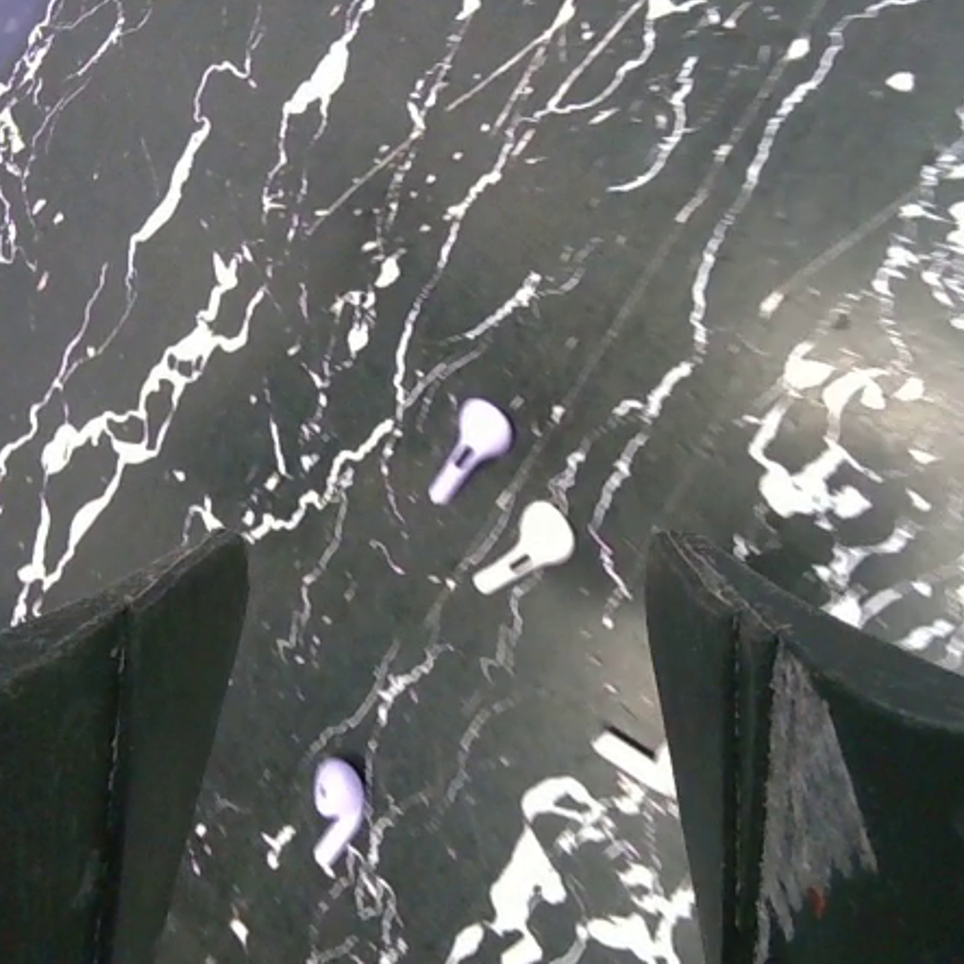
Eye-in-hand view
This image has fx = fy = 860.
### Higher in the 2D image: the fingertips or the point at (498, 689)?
The fingertips.

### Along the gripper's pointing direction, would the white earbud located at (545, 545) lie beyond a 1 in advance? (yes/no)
Yes.

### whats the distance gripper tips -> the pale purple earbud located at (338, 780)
Around 14.1 cm.

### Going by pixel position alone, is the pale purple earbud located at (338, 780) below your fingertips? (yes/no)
Yes.

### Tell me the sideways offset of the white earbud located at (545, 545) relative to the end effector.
Right by 2.4 cm.

